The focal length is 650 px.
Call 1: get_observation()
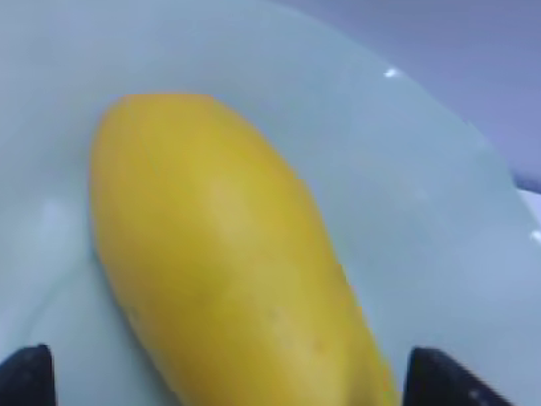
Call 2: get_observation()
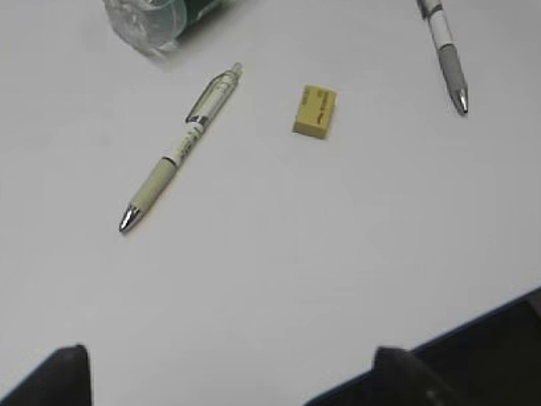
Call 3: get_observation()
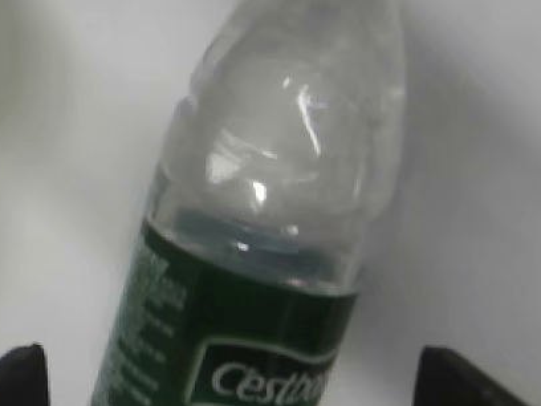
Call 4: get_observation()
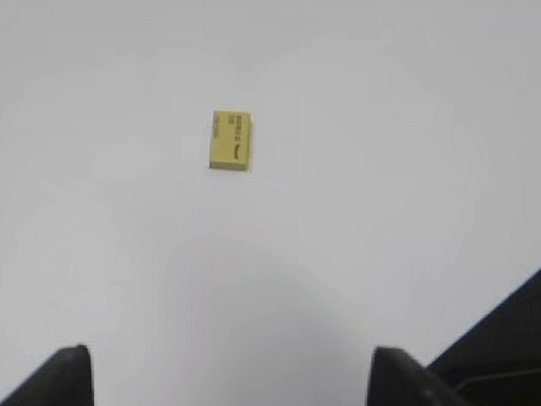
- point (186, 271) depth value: 34.5 cm
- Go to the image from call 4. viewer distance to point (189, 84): 38.6 cm
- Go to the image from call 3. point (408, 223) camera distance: 19.4 cm
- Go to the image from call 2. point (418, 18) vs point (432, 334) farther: point (418, 18)
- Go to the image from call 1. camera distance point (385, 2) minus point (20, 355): 9.1 cm
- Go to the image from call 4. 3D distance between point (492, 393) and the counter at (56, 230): 75.3 cm
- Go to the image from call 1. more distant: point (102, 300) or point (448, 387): point (102, 300)
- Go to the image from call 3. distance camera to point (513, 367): 20.1 cm
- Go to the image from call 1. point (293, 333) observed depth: 13.6 cm
